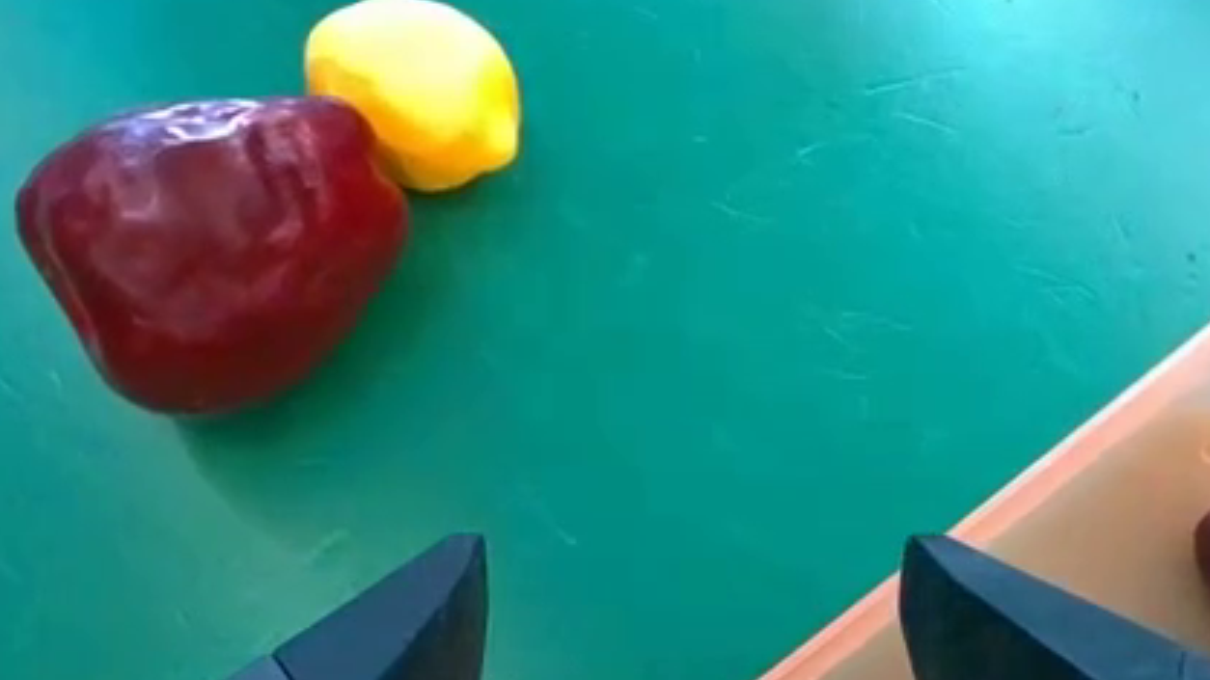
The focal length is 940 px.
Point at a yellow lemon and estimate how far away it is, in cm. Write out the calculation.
Pixel: (406, 56)
Edges: (345, 8), (503, 165)
Size in the image = √((503 - 345)² + (165 - 8)²) = 223 px
True size ≈ 5.9 cm
Distance = focal length · true size / size in the image = 940 · 5.9 / 223 = 24.9 cm
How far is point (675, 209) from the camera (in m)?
0.289
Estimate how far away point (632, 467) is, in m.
0.257
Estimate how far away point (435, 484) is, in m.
0.254
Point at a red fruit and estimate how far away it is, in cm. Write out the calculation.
Pixel: (212, 212)
Edges: (70, 317), (373, 166)
Size in the image = √((373 - 70)² + (317 - 166)²) = 339 px
True size ≈ 8.0 cm
Distance = focal length · true size / size in the image = 940 · 8.0 / 339 = 22.2 cm
